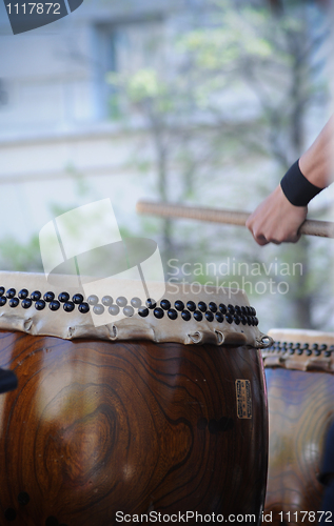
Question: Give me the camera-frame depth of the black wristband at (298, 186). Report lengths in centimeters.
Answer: 127.9

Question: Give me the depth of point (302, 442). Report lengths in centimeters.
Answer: 138.7

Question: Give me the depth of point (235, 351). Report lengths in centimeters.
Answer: 113.5

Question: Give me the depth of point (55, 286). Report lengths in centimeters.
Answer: 107.9

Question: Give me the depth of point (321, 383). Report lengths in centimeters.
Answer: 139.7

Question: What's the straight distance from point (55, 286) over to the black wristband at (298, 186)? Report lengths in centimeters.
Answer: 44.8

